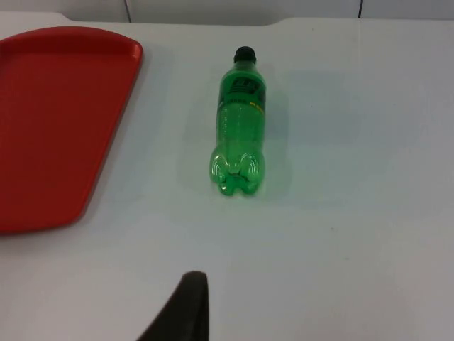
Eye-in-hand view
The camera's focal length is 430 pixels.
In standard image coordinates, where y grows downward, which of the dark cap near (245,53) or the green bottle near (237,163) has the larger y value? the green bottle
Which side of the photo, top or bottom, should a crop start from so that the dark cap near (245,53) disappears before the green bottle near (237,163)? top
